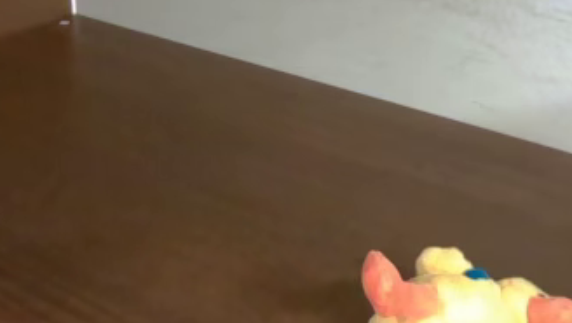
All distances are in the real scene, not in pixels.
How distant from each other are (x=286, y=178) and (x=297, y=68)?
0.749 ft

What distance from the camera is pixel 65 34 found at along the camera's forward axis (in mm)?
703

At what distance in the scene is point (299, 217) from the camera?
0.43m

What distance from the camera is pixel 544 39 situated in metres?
0.54

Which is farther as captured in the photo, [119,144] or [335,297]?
[119,144]

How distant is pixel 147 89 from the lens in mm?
595

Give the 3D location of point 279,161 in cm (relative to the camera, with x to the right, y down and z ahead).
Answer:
(-0.4, 0.1, 49.5)

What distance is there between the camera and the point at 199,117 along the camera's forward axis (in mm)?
553

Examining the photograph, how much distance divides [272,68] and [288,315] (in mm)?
398

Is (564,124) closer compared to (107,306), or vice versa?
(107,306)

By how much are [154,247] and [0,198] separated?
0.12 metres

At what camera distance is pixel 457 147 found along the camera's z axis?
55.5 centimetres

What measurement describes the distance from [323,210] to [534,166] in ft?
0.79

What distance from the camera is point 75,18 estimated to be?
0.76 meters

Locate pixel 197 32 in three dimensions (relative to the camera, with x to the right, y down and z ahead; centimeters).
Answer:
(-10.2, -15.3, 70.3)

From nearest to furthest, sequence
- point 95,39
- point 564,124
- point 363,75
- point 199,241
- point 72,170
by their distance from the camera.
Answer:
point 199,241 → point 72,170 → point 564,124 → point 363,75 → point 95,39

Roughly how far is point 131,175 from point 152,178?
1.6 centimetres

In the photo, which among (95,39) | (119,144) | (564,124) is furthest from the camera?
(95,39)

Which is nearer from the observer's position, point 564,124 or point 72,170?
point 72,170

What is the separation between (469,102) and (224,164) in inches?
11.08

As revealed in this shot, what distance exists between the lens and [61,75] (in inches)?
23.68

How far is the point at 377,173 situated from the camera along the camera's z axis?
49.4 centimetres

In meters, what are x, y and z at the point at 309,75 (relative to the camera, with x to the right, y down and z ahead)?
(0.029, -0.098, 0.666)
